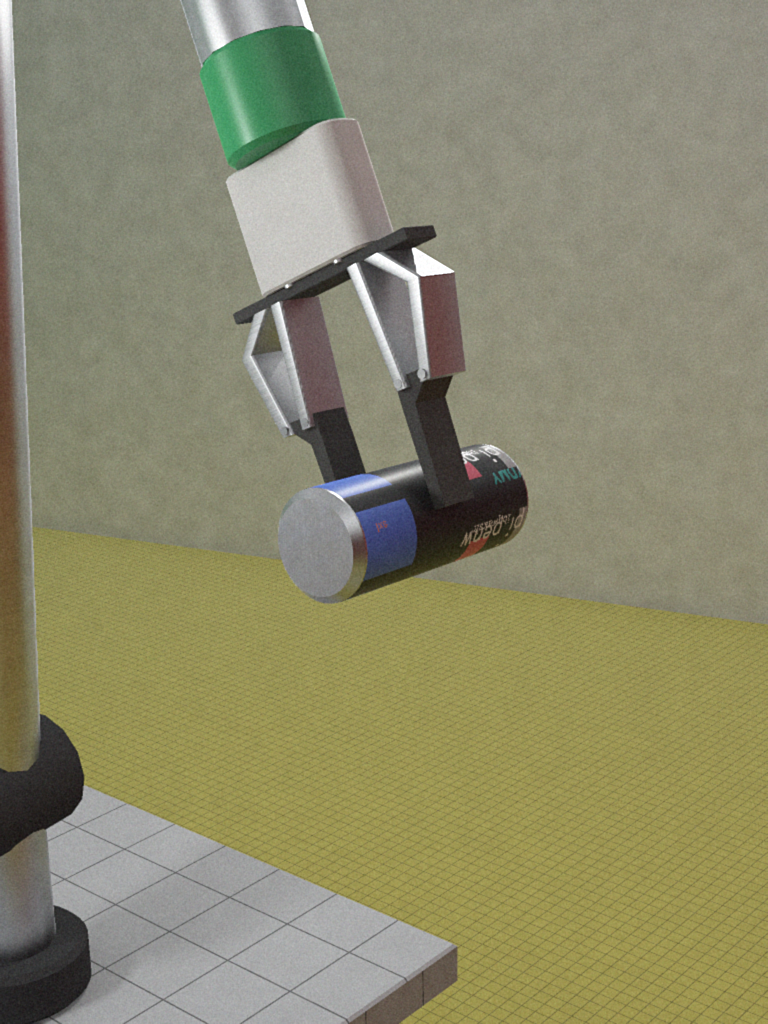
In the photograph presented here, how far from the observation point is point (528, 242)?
4.060m

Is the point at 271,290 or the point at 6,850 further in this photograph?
the point at 6,850

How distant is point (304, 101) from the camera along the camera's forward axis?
0.709 m

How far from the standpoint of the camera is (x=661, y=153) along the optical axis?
384.5 centimetres

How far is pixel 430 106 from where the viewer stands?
4.082 metres

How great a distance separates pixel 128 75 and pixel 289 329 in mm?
3971

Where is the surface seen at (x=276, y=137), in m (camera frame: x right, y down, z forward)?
(-0.050, -0.173, 0.708)

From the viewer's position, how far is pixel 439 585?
173.57 inches

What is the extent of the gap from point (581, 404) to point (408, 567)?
11.378 ft

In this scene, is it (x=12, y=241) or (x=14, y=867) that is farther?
(x=14, y=867)

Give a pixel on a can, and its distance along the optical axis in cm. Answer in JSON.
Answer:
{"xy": [396, 525], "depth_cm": 68.5}

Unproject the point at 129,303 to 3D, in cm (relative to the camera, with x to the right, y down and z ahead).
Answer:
(-77.8, -63.7, 467.4)

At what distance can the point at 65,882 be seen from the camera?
1.107 m

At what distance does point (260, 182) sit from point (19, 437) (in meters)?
0.228

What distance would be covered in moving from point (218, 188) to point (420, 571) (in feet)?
12.699

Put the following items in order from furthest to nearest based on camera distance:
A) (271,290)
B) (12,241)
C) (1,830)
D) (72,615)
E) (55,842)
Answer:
(72,615) → (55,842) → (1,830) → (12,241) → (271,290)

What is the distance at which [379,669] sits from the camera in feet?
12.478

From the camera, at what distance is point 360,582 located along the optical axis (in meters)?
0.674
